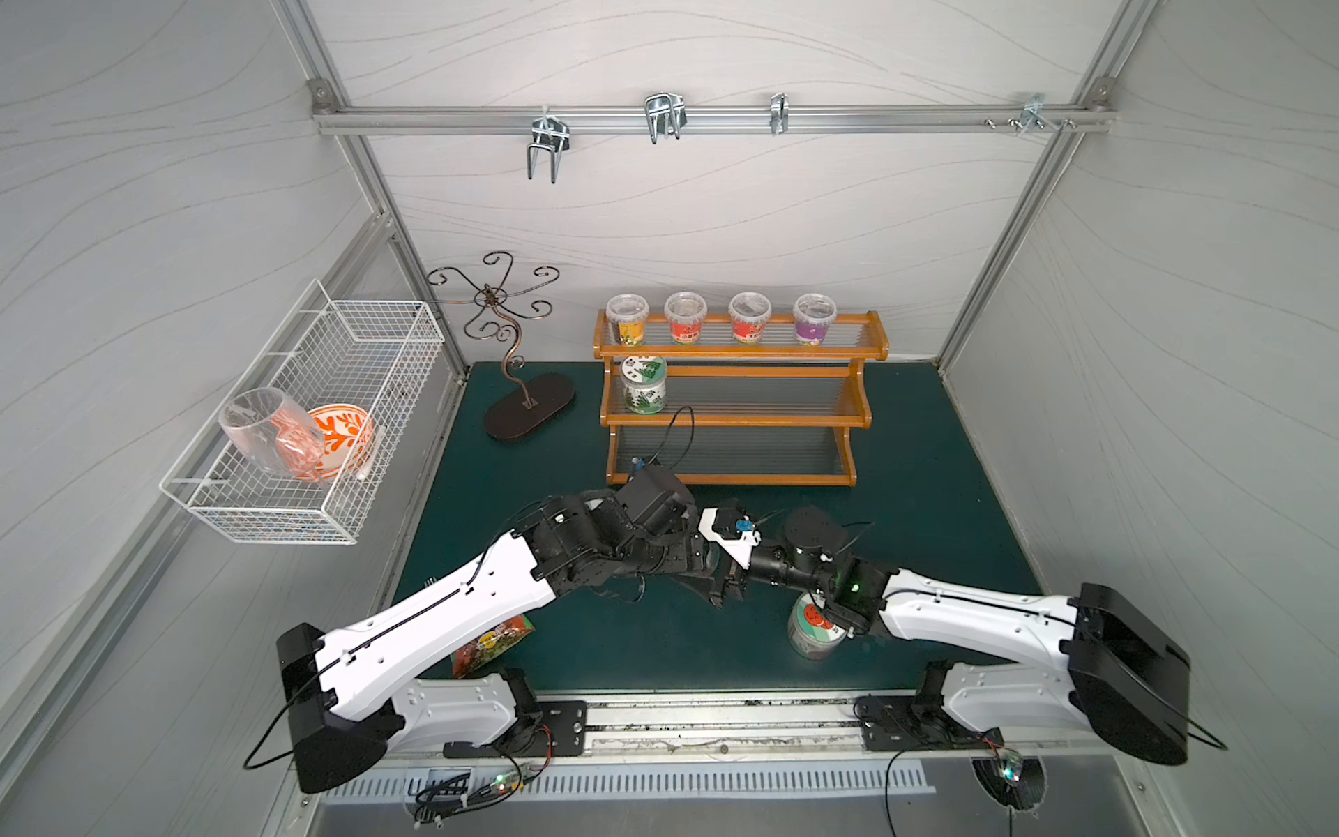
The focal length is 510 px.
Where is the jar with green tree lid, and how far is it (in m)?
(644, 376), 0.894 m
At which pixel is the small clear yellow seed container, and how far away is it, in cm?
(628, 312), 82.8 cm
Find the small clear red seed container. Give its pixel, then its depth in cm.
(685, 312), 83.7 cm
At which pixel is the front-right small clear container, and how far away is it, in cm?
(814, 312), 84.2 cm
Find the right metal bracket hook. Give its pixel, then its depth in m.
(1032, 108), 0.789 m
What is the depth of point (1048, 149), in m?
0.888
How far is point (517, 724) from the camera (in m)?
0.642
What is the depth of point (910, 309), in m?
1.149
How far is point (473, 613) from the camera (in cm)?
42.6
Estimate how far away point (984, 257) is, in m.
1.068
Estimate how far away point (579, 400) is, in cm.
118.8
